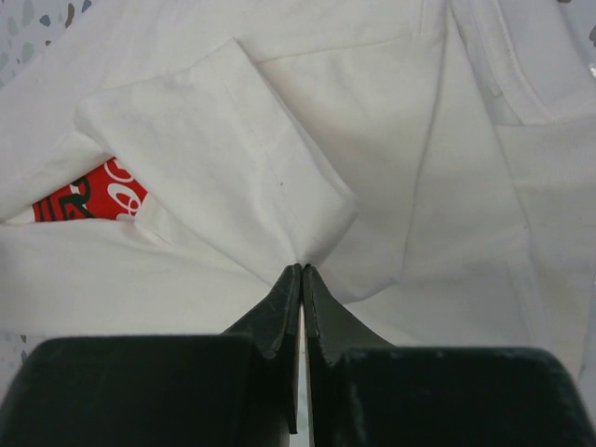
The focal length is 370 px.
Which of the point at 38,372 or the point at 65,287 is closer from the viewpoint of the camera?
the point at 38,372

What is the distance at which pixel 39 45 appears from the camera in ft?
1.03

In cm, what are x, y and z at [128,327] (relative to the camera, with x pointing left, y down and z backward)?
(14.8, 8.2, -30.3)

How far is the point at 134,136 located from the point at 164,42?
0.08m

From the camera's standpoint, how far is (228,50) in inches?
7.88

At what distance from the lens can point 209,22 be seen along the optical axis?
0.744 ft

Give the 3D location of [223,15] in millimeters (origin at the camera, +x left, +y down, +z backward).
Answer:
(50, -131, -222)

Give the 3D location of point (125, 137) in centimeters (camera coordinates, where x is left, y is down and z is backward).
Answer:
(10.7, -5.5, -21.6)

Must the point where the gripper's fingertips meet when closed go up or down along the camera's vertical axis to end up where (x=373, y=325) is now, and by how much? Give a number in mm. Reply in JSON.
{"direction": "down", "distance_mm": 35}

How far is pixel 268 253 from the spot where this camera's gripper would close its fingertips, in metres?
0.04

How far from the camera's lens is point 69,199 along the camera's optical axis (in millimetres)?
320

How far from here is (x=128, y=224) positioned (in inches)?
11.05

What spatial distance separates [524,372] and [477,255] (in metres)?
0.15

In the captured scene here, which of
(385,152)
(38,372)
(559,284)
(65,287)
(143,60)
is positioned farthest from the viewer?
(65,287)

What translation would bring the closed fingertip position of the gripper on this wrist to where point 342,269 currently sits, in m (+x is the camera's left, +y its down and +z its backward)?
(-0.021, 0.004, -0.049)

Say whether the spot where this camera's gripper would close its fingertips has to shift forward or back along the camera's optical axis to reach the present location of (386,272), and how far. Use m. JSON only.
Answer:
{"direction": "forward", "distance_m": 0.044}

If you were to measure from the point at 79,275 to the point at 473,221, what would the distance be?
0.33 metres

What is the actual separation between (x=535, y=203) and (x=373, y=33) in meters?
0.11

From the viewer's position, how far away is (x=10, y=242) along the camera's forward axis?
1.240 ft

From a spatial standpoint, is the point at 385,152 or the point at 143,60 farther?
the point at 143,60

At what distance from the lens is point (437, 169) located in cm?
17.5

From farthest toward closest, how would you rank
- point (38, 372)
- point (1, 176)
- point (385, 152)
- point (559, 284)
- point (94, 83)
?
point (1, 176) > point (94, 83) > point (385, 152) > point (559, 284) > point (38, 372)

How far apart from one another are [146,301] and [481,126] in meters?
0.26

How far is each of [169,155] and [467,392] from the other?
0.685ft

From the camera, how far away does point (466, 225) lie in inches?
6.77

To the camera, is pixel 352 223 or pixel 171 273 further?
pixel 171 273

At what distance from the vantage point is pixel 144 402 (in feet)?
0.10
